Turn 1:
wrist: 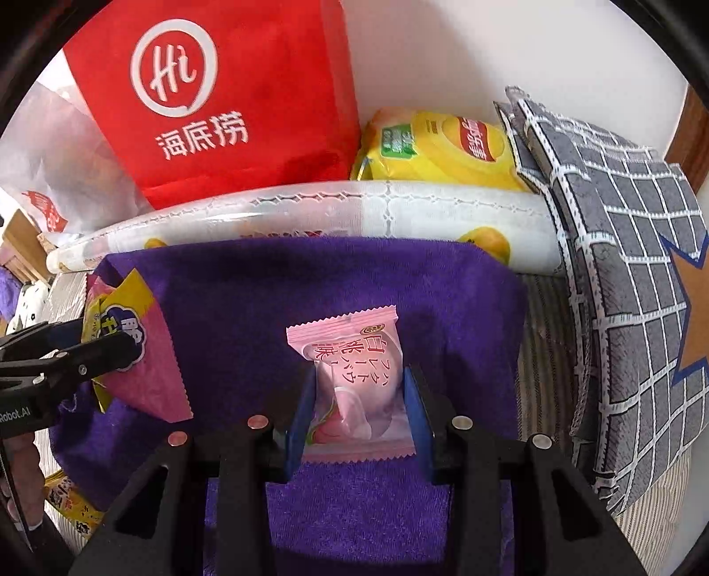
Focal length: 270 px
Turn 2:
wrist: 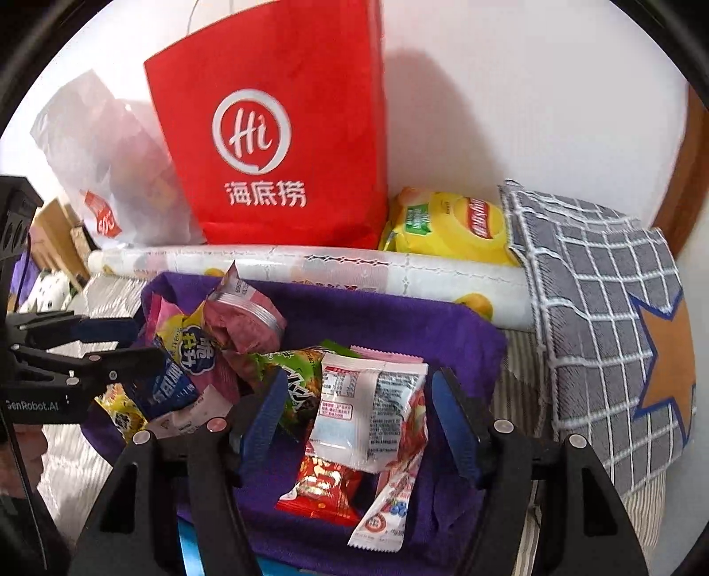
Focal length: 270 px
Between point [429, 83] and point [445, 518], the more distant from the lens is point [429, 83].
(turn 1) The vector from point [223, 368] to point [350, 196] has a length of 134 mm.
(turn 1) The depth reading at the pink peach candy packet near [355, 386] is 106 mm.
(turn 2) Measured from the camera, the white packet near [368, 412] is 147 mm away.
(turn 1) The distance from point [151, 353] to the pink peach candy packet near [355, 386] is 126 mm.
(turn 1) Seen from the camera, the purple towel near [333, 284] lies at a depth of 165 mm.
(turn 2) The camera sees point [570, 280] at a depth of 182 mm.
